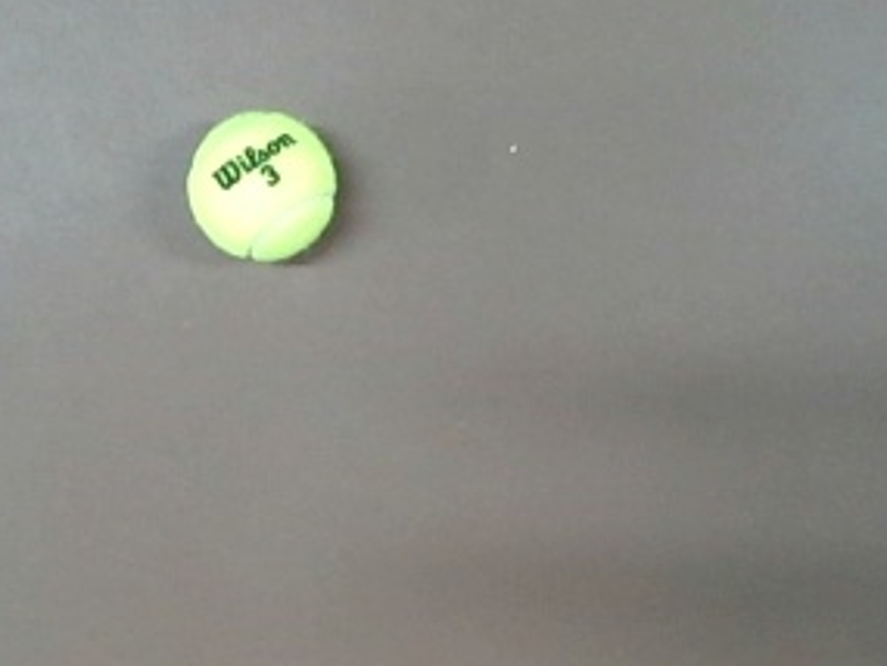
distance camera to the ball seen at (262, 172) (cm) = 53.9
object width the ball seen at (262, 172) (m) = 0.067
